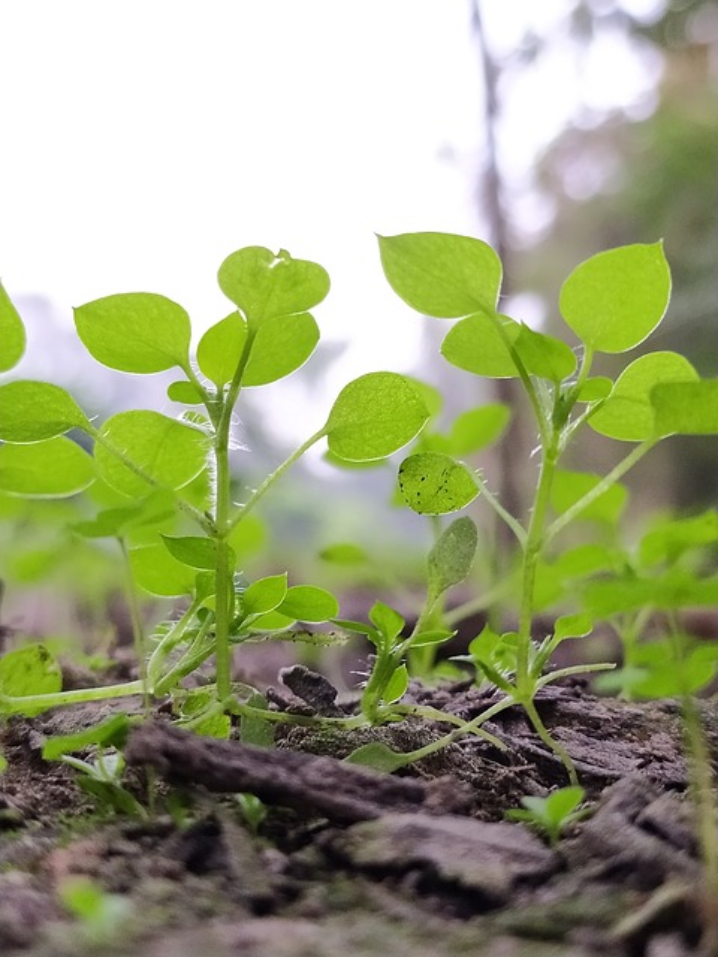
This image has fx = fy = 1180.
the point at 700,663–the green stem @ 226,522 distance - 6.1 cm.
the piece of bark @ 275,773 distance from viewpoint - 13.2 cm.
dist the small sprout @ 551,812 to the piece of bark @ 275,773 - 3.1 cm.
